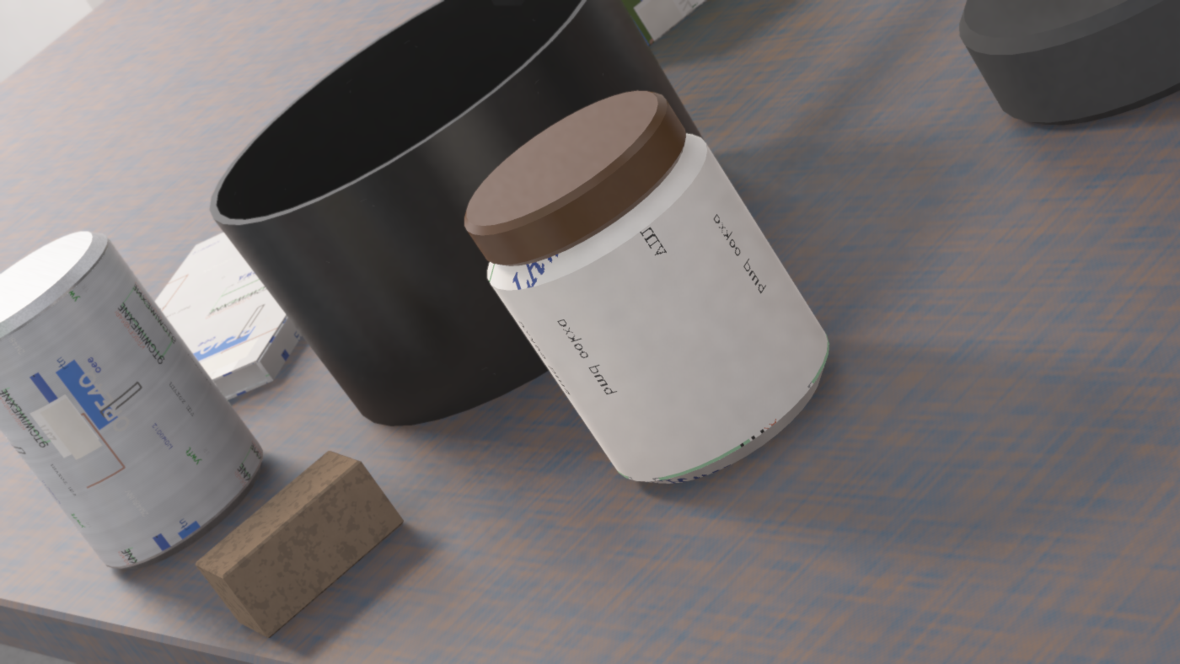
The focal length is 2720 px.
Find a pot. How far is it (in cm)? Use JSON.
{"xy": [402, 222], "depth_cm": 93.3}
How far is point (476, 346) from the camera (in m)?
0.954
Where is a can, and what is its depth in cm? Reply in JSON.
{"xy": [115, 406], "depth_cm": 98.7}
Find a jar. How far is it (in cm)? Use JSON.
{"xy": [647, 289], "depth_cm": 78.6}
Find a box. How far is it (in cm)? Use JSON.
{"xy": [299, 543], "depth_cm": 89.9}
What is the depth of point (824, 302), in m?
0.876
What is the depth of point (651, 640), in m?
0.751
